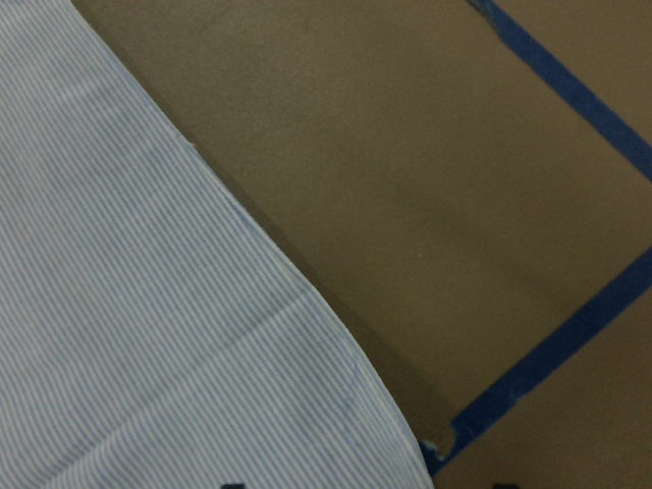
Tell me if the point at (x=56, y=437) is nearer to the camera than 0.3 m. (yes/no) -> yes
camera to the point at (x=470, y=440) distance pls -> approximately 16.5 cm
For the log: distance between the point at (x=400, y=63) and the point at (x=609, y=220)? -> approximately 10.1 cm
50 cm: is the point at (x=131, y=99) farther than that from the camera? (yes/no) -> no
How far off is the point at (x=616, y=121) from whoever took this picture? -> approximately 18.0 cm
